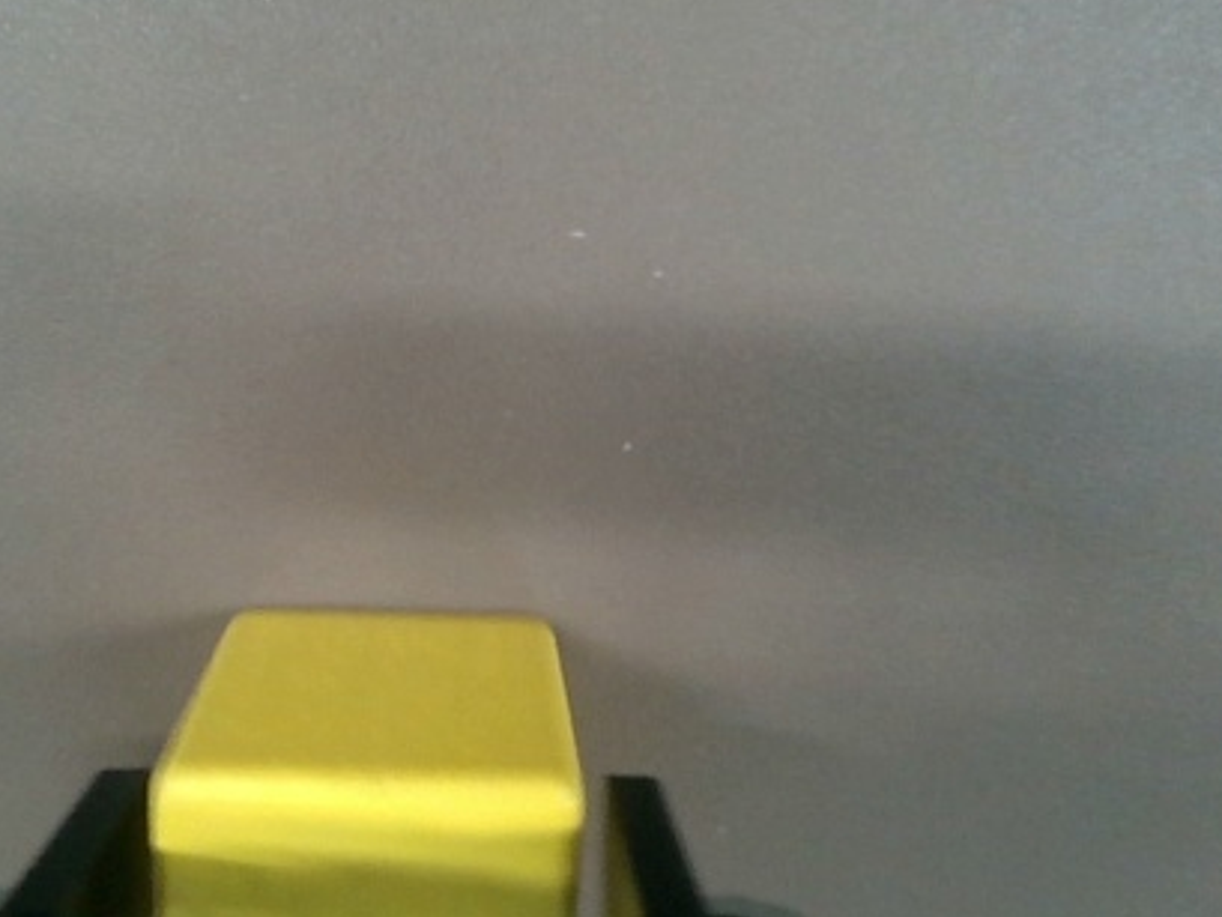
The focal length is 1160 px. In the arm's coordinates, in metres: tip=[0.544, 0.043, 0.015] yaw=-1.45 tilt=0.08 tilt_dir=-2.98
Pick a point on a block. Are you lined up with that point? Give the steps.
Block: at (368, 891)
Going straight down, the gripper lands at: (385, 834)
Offset right in the image ~ 0.000 m
Offset up in the image ~ 0.011 m, after correcting for the viewing angle (in raw pixels, the point is below the landing spot)
Image right, in the arm's axes = (cos(yaw), sin(yaw)) = (cos(-1.45), sin(-1.45)) = (0.121, -0.993)
Image up, in the arm's axes = (-sin(yaw), cos(yaw)) = (0.993, 0.121)
Move = offset right * image right + offset up * image up = 0.000 * (0.121, -0.993) + 0.011 * (0.993, 0.121) = (0.011, 0.001) m
Target = tip + move = (0.544, 0.043) + (0.011, 0.001) = (0.555, 0.044) m
Distance to move = sqrt(0.011**2 + 0.001**2) = 0.011 m
Lined up (within 0.02 m)? 0.011 < 0.02, so yes
